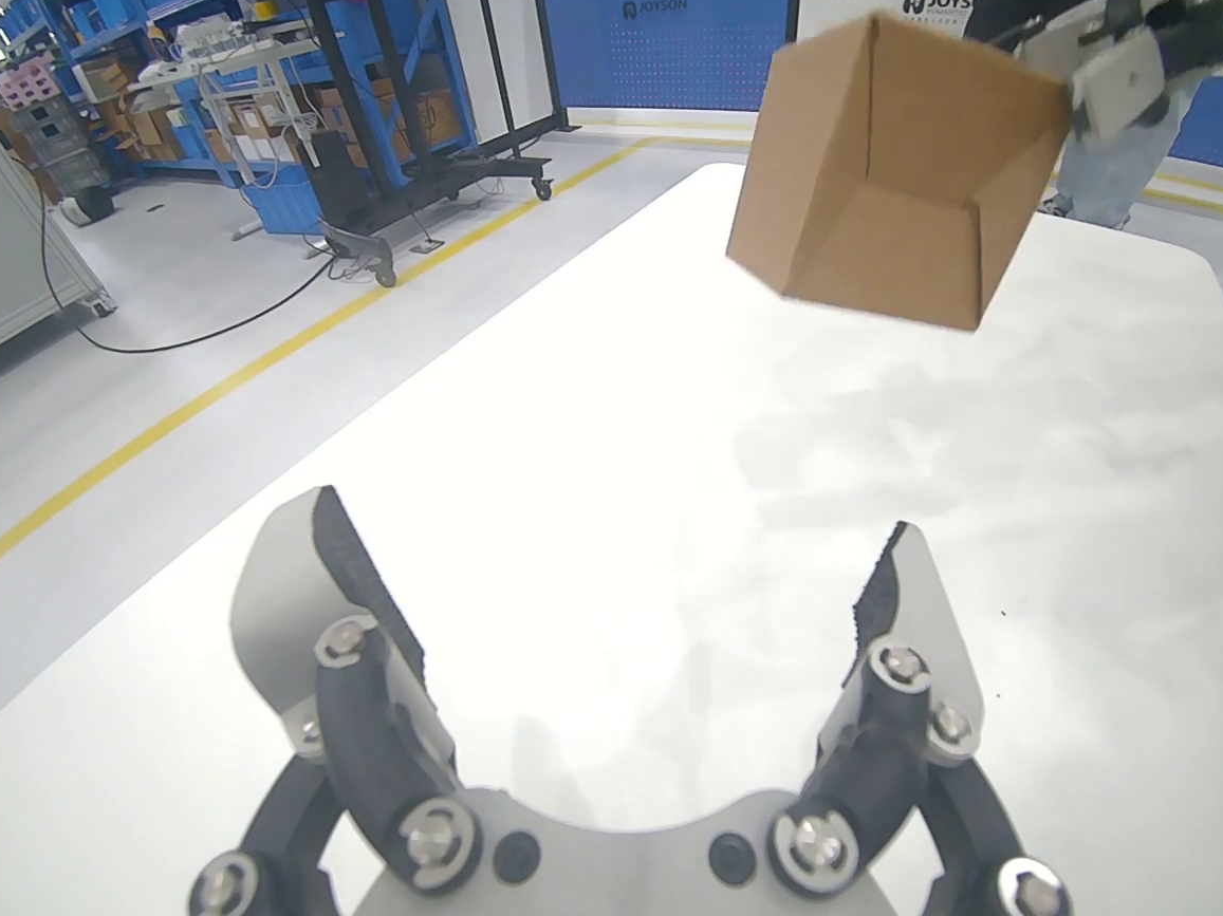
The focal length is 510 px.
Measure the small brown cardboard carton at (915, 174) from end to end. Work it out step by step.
Real size ≈ 10.4 cm
Opposite edges: (755, 133), (1035, 205)
Apparent size = √((1035 - 755)² + (205 - 133)²) = 289 px
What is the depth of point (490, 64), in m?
2.726
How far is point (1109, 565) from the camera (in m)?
0.256
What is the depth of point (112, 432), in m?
1.395
